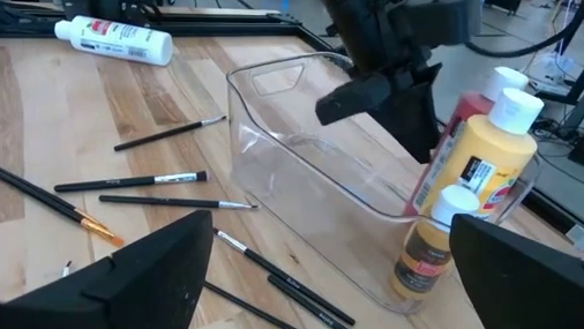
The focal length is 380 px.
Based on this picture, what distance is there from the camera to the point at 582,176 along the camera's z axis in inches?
89.01

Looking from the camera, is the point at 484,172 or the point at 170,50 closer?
the point at 484,172

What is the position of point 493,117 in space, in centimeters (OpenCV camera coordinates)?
(13.7, -3.2, 25.1)

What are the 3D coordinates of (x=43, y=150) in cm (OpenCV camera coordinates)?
(-24.7, -1.4, 37.4)

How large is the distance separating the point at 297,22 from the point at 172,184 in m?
0.563

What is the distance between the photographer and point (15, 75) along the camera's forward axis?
1.572ft

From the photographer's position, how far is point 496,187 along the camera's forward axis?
25.8 cm

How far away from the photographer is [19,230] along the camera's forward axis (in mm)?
295

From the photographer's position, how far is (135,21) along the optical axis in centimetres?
63.6

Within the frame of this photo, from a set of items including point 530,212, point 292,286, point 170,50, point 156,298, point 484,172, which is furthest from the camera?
point 170,50

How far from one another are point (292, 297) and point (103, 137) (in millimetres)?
272

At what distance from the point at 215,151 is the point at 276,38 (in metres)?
0.430

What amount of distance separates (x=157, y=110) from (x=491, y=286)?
0.453 metres

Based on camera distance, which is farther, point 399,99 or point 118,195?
point 118,195

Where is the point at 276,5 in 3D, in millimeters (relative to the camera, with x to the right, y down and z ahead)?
(-177, -1823, 4281)

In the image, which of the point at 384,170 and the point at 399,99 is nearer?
the point at 399,99

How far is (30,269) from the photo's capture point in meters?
0.270

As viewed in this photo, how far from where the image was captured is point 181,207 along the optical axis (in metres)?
0.347

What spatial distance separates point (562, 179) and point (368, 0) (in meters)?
2.445

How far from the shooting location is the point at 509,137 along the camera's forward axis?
0.819 ft

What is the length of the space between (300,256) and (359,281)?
5.3 centimetres

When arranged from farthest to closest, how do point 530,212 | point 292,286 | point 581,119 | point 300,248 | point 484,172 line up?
point 581,119 → point 530,212 → point 300,248 → point 292,286 → point 484,172

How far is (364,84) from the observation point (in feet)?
0.889
